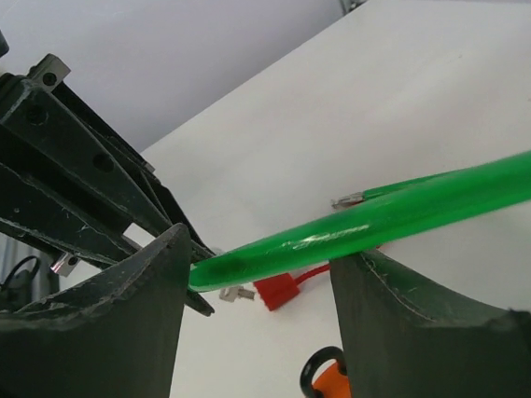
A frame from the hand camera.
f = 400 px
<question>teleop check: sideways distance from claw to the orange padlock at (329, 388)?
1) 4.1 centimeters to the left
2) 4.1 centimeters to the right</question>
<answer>2) 4.1 centimeters to the right</answer>
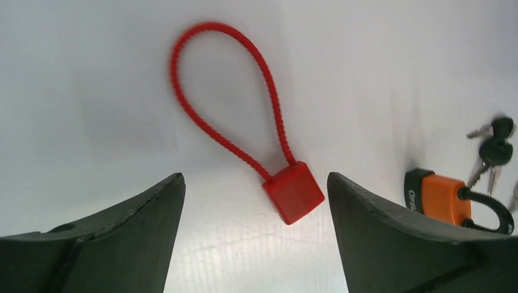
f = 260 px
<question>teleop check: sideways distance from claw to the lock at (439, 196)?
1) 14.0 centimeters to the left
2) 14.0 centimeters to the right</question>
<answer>2) 14.0 centimeters to the right</answer>
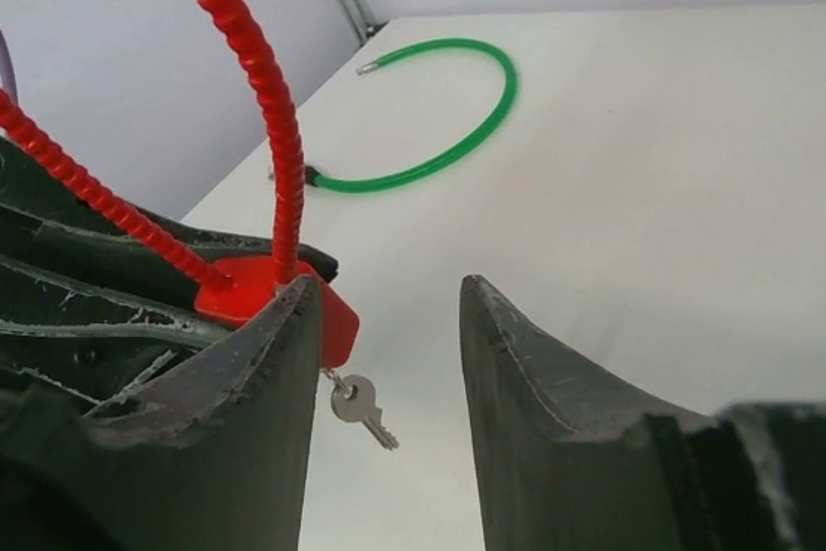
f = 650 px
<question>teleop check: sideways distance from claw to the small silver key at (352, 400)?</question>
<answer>1.1 centimeters to the left</answer>
